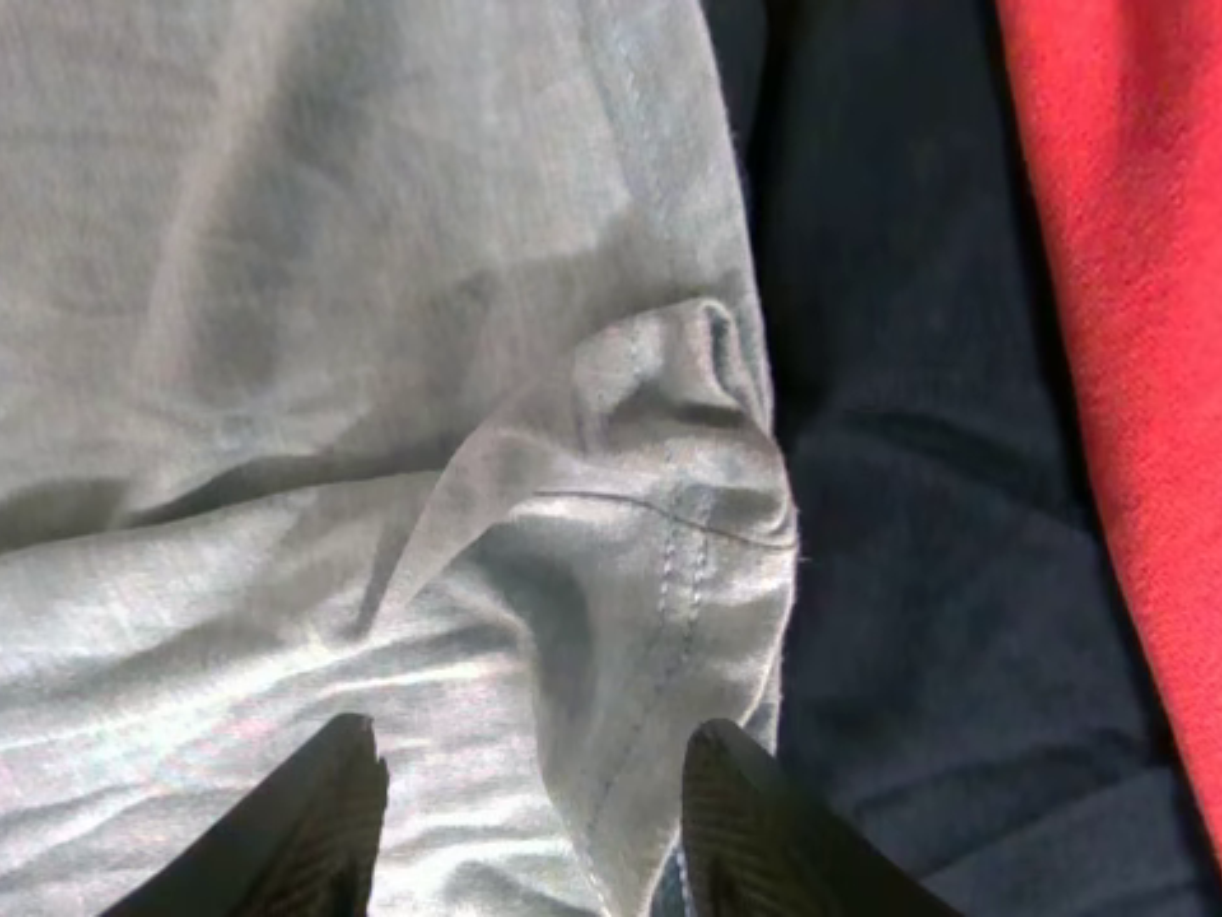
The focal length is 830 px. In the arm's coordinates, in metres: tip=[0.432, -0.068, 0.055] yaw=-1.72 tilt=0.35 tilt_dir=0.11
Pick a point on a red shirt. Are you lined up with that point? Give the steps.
Red shirt: at (1197, 383)
Where the gripper would land: (555, 638)
Error right in the picture ≈ 0.086 m
Error up in the picture ≈ 0.044 m
Picture right, in the arm's axes = (cos(yaw), sin(yaw)) = (cos(-1.72), sin(-1.72)) = (-0.149, -0.989)
Picture up, in the arm's axes = (-sin(yaw), cos(yaw)) = (0.989, -0.149)
Move = error right × picture right + error up × picture up = 0.086 × (-0.149, -0.989) + 0.044 × (0.989, -0.149) = (0.031, -0.092) m
New position = tip + move = (0.432, -0.068) + (0.031, -0.092) = (0.463, -0.160) m
Distance to move = √(0.031² + (-0.092)²) = 0.097 m
Lined up (within 0.02 m)? 0.097 ≥ 0.02, so no
